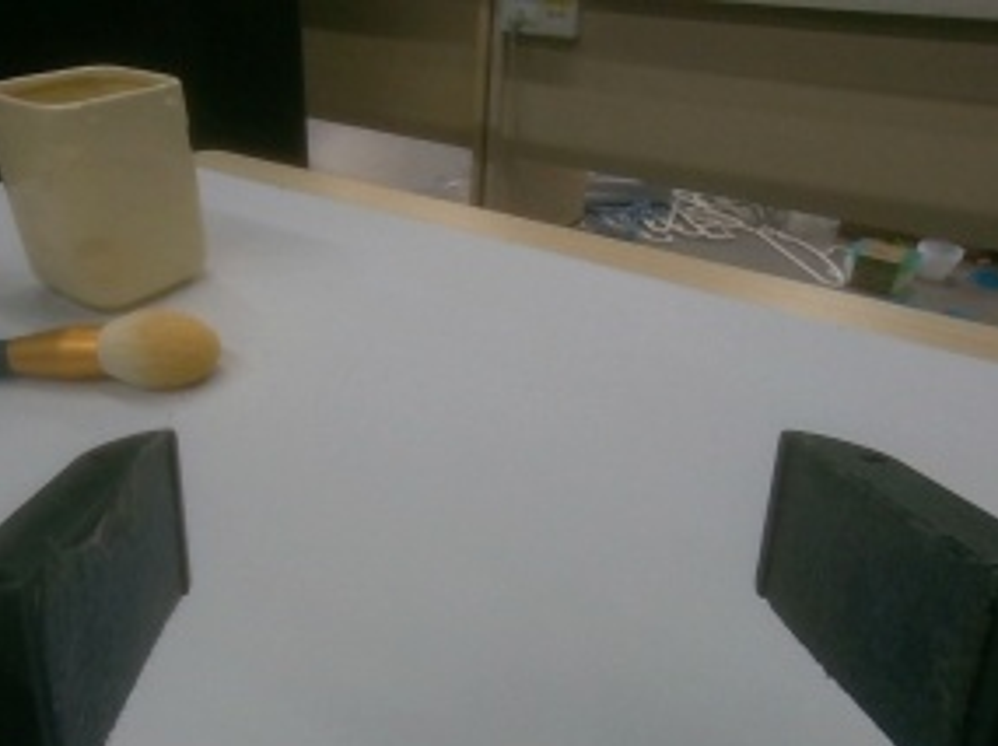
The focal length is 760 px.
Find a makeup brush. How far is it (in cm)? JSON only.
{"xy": [152, 351], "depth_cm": 33.9}
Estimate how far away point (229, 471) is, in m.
0.30
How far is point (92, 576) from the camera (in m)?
0.07
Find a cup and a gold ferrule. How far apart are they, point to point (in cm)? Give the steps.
Cup: pixel (85, 124), depth: about 35.9 cm
Gold ferrule: pixel (54, 355), depth: about 35.3 cm
Offset across the image: about 11.1 cm
Depth offset = 35.9 - 35.3 = 0.6 cm
Distance = sqrt(offset across the image^2 + depth offset^2) = sqrt(11.1^2 + 0.6^2) = 11.1 cm
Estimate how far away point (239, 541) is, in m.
0.27
